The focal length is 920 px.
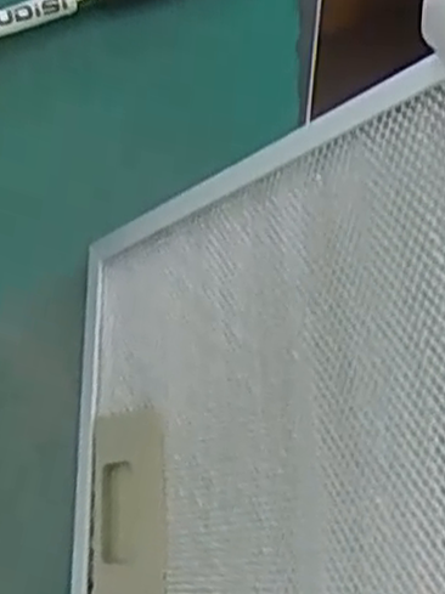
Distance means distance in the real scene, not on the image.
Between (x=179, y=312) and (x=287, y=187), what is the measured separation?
82 millimetres

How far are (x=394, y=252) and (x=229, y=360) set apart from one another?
3.66 inches

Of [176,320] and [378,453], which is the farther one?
[176,320]

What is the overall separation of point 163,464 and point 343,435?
107mm

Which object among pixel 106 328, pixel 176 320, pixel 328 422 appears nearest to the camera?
pixel 328 422

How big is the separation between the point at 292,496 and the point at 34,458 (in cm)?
16.4

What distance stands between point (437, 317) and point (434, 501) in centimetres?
5.6

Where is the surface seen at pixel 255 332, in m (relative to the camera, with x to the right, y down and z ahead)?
(0.013, 0.014, 0.357)

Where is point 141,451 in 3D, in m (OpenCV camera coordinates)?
(-0.036, 0.068, 0.406)

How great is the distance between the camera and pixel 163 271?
40.8cm

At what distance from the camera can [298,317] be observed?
340 mm

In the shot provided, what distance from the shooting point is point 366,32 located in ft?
3.778

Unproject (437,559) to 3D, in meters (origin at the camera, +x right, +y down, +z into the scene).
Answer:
(0.065, 0.079, 0.282)

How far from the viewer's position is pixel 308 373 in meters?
0.333

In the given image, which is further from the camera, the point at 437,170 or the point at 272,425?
the point at 272,425

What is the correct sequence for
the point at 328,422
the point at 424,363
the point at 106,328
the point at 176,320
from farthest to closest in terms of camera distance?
1. the point at 106,328
2. the point at 176,320
3. the point at 328,422
4. the point at 424,363

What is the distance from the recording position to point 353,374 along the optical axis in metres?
0.315

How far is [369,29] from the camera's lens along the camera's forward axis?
1.151 metres

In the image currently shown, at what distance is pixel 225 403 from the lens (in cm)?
36.7

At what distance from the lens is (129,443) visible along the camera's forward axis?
411 millimetres

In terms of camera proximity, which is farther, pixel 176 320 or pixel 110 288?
pixel 110 288

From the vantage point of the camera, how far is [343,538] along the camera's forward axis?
1.016ft

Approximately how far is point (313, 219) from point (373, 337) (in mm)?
52
